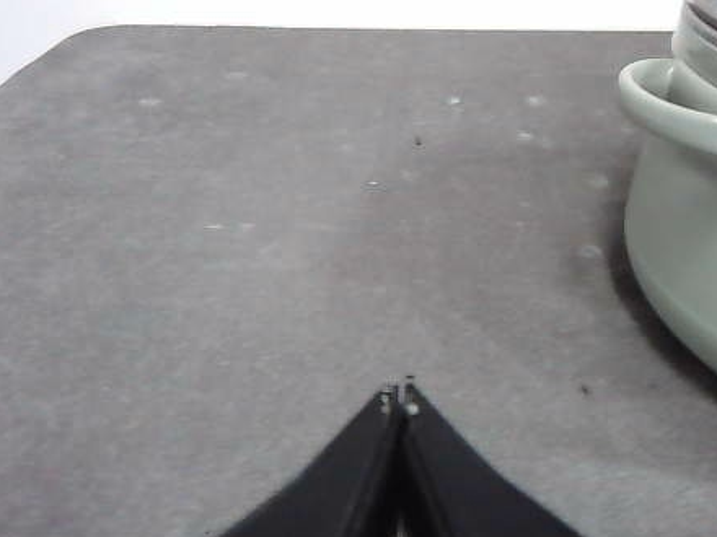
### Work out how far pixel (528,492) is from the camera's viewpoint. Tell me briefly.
That's 0.260m.

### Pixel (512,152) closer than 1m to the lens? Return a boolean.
True

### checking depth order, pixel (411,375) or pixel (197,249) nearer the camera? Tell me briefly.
Pixel (411,375) sits closer.

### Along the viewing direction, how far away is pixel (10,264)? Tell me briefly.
0.387m.

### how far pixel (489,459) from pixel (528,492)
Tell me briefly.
The distance is about 0.019m.

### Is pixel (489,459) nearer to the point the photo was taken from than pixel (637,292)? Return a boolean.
True

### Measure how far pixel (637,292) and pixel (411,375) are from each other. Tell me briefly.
It's about 0.127m.

